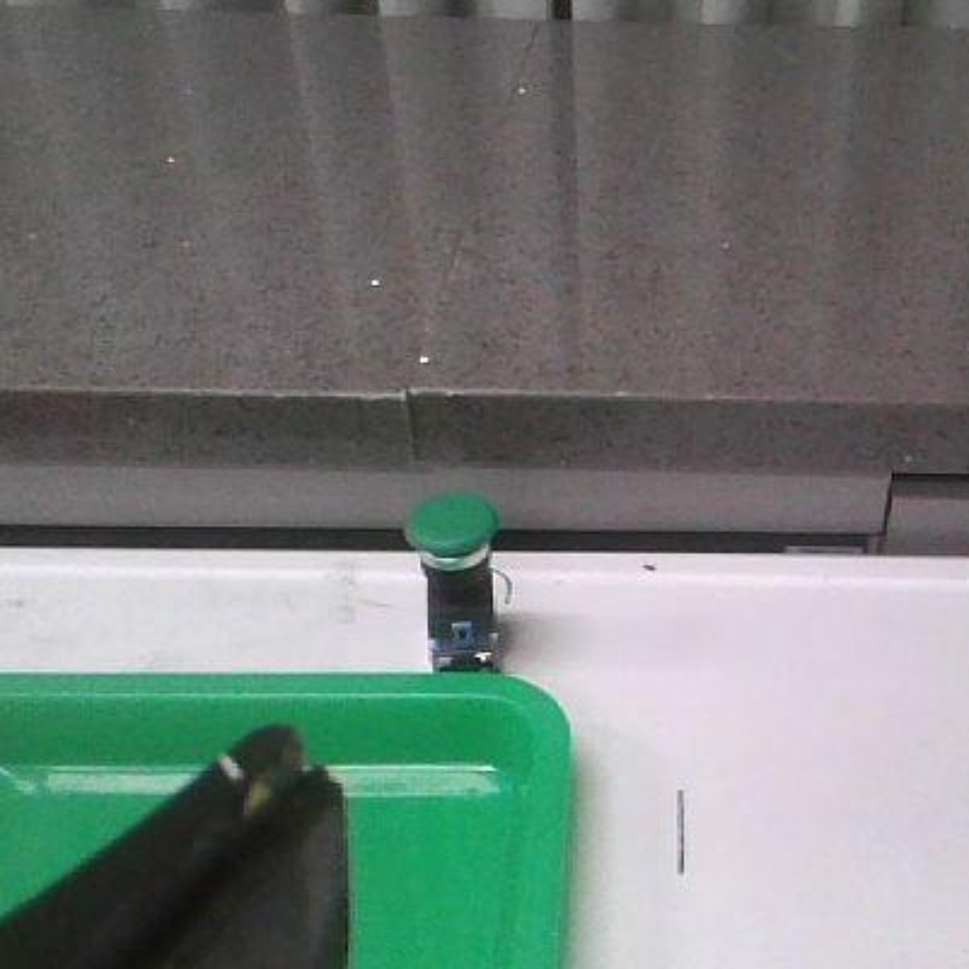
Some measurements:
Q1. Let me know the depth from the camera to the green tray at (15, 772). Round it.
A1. 47 centimetres

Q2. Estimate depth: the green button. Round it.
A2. 49 centimetres

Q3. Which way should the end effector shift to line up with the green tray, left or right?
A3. Left

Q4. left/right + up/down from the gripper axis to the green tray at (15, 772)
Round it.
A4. Left: 25 centimetres, down: 20 centimetres

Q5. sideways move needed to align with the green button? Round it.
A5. Left: 9 centimetres

